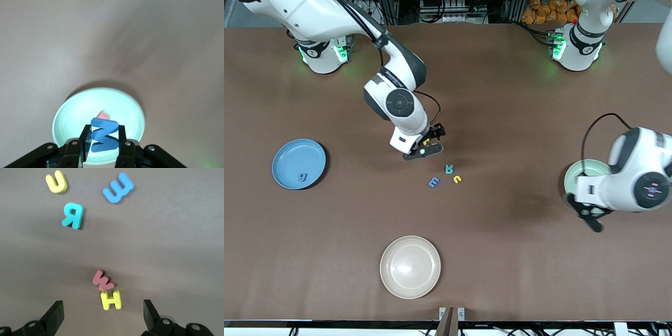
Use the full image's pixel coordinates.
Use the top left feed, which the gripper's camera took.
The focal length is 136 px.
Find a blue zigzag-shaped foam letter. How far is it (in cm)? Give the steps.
Position in the image: (103, 137)
Opposite edges: (104, 119), (104, 151)
Apparent size = 151 - 119 = 32 px
Physical size: about 3.5 cm
Distance = focal length * physical size / apparent size = 136 * 3.5 / 32 = 14.9 cm
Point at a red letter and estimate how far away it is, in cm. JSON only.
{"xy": [103, 114], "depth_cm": 30.1}
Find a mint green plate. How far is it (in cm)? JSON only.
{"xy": [70, 116], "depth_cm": 29.4}
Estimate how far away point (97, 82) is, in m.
0.282
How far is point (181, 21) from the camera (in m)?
0.262
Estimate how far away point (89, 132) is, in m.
0.145
